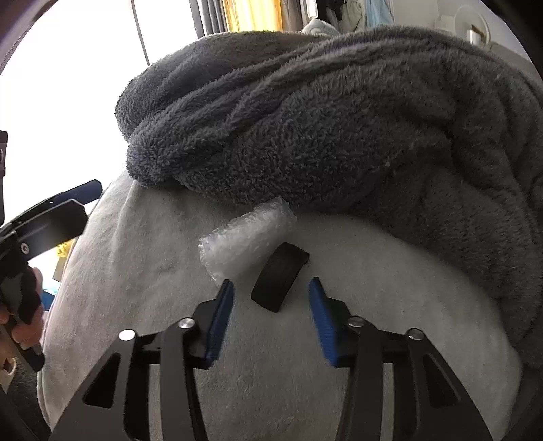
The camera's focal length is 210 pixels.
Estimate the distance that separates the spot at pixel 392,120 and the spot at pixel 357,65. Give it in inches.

1.6

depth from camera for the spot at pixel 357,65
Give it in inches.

3.5

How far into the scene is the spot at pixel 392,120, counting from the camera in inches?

3.7

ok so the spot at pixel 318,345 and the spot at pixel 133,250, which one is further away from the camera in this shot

spot at pixel 133,250

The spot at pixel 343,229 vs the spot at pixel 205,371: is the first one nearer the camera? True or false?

false

